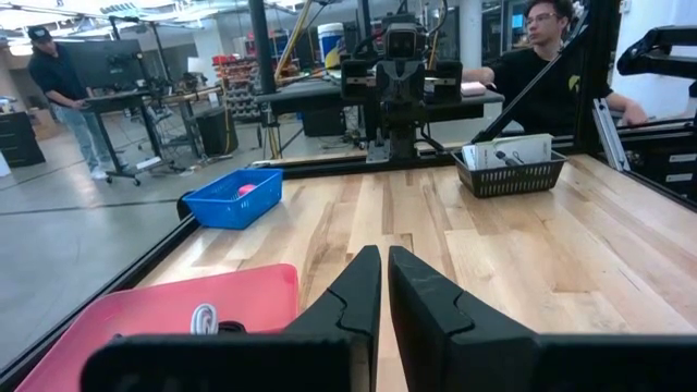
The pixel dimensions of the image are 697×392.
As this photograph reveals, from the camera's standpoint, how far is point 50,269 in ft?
6.516

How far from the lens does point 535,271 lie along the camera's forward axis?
368mm

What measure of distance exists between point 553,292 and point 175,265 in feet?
1.485

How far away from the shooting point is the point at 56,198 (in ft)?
9.581

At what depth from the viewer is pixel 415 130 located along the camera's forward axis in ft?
2.345

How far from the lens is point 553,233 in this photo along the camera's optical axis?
1.387ft

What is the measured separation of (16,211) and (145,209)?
3.958 ft

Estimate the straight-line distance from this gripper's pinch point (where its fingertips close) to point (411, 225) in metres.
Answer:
0.377

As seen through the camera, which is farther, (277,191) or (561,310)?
(277,191)

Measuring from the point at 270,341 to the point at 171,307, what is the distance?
36.8 cm

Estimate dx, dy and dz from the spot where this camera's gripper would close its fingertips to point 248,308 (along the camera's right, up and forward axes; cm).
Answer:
(-11.0, -8.8, 23.4)

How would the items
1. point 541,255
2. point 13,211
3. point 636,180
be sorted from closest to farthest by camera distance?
point 541,255 < point 636,180 < point 13,211

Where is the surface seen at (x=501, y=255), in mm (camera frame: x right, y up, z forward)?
(171, -64, 400)

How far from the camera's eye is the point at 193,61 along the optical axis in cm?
351.8

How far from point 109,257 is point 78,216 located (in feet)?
2.872

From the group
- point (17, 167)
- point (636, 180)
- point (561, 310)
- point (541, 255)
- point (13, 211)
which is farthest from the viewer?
point (17, 167)

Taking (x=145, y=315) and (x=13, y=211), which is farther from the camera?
(x=13, y=211)

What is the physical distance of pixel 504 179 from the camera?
51.2 cm

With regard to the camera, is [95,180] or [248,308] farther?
[95,180]

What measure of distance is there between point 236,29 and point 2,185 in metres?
2.672

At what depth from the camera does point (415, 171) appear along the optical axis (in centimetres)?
63.7

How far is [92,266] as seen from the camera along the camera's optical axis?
1.962 meters

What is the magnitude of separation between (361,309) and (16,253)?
120.21 inches

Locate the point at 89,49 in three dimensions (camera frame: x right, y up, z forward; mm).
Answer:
(-2152, 1233, 2868)

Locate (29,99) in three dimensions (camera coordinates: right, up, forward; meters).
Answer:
(-3.414, 1.060, 3.707)

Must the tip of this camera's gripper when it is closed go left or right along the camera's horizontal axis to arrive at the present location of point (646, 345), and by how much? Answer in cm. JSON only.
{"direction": "right", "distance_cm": 1.9}

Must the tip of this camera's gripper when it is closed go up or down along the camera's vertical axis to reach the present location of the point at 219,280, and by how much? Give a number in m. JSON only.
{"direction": "down", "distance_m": 0.066}
